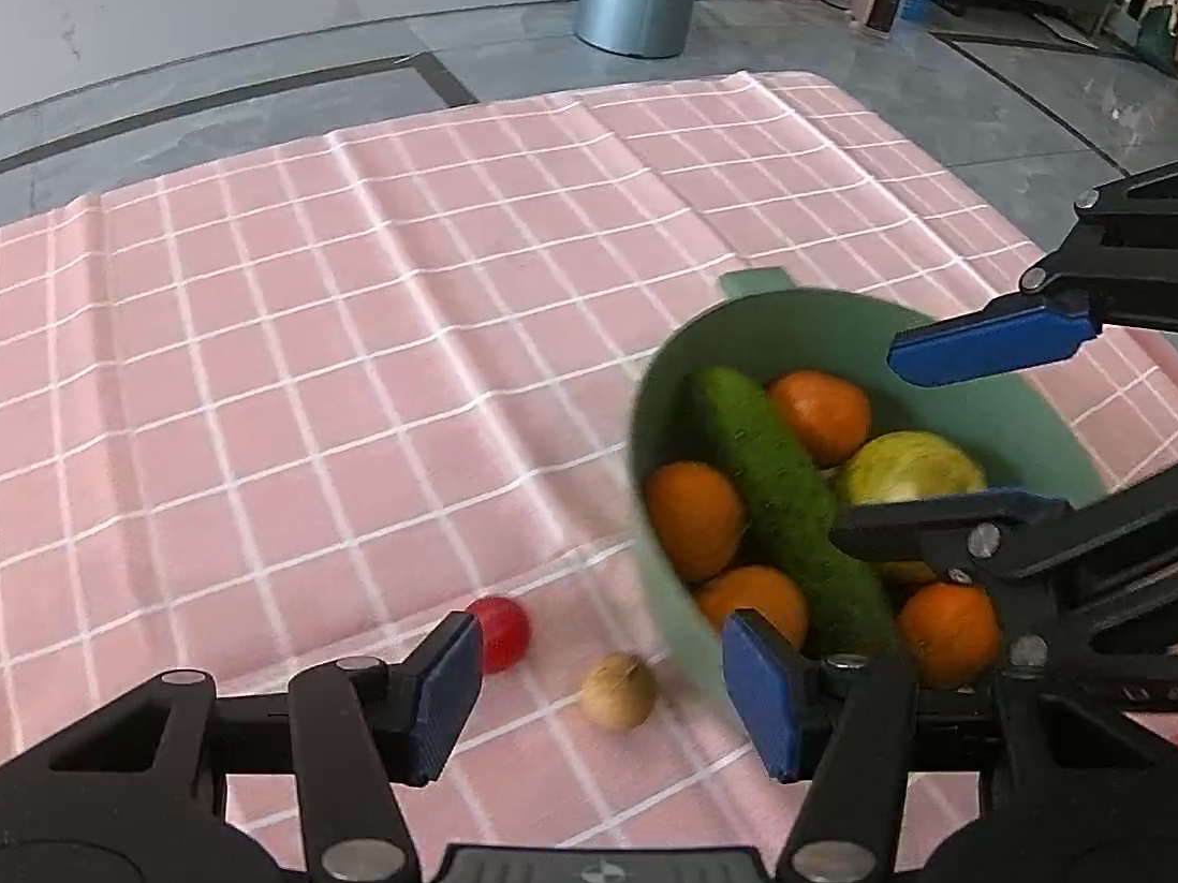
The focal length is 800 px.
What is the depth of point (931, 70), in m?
1.825
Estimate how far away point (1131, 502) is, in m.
0.119
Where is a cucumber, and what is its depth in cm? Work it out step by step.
Pixel: (791, 508)
Edges: (754, 538), (833, 495)
Apparent size = √((833 - 754)² + (538 - 495)²) = 90 px
True size ≈ 3.4 cm
Depth = focal length × true size / apparent size = 800 × 3.4 / 90 = 30.2 cm
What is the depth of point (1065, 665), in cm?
11.8
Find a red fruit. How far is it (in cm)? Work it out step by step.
Pixel: (504, 629)
Edges: (493, 597), (511, 666)
Apparent size = √((511 - 493)² + (666 - 597)²) = 71 px
True size ≈ 2.5 cm
Depth = focal length × true size / apparent size = 800 × 2.5 / 71 = 28.2 cm
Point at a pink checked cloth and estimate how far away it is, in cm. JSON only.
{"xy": [254, 415], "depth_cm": 33.2}
